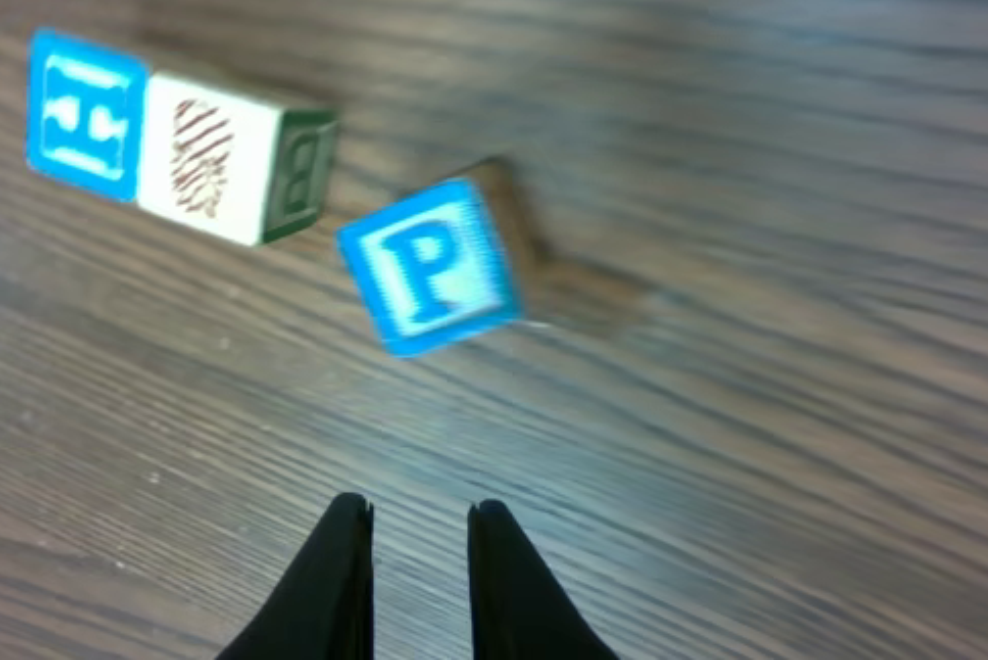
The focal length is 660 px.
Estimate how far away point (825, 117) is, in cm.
13.0
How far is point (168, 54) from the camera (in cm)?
16.3
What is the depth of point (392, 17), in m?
0.15
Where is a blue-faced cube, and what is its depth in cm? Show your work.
Location: (186, 142)
Edge pixels: (30, 95), (326, 188)
Apparent size = √((326 - 30)² + (188 - 95)²) = 310 px
True size ≈ 6.7 cm
Distance from the camera = focal length × true size / apparent size = 660 × 6.7 / 310 = 14.3 cm
